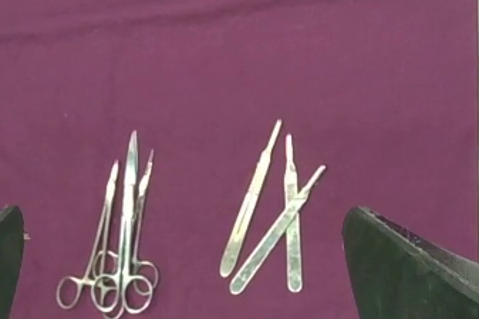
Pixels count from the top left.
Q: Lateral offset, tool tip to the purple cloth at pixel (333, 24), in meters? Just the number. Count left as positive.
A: -0.121
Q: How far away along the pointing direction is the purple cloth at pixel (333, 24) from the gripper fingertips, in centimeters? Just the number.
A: 29.5
